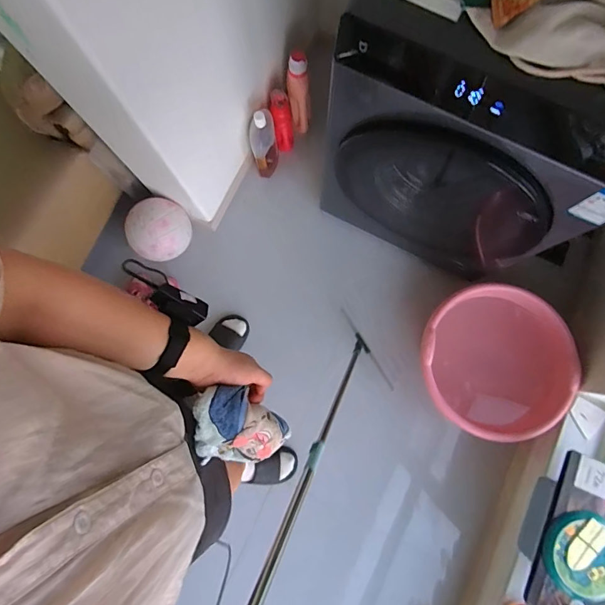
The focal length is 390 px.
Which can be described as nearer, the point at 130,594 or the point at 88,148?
the point at 130,594

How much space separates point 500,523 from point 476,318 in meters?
0.655

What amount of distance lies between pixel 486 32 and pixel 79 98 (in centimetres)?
80.9

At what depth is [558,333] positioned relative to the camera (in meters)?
1.282

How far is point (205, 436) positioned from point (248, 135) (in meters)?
1.007

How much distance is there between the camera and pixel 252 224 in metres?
1.465

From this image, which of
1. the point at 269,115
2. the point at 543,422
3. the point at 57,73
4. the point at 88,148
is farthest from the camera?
the point at 269,115

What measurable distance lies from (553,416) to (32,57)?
1.494 m

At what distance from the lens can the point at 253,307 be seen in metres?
1.525

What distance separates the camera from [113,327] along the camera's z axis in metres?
0.412

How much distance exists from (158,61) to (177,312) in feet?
2.021

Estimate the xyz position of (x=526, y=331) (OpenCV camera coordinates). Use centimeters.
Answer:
(75.7, 9.7, 132.2)

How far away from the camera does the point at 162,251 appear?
127.2cm

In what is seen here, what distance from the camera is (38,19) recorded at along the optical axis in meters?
0.633

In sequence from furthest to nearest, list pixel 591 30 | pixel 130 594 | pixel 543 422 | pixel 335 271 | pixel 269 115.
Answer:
pixel 335 271, pixel 269 115, pixel 543 422, pixel 591 30, pixel 130 594

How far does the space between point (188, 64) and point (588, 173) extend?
0.824 m

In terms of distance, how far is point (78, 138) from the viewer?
95.8 centimetres

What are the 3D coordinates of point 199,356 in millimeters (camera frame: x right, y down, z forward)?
(-129, 66, 498)

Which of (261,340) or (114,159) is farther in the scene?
(261,340)

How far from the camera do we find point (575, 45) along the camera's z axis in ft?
1.800

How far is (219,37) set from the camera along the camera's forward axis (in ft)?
2.803

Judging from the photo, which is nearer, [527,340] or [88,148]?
[88,148]

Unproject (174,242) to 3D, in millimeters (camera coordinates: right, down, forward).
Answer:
(-417, -198, 1275)
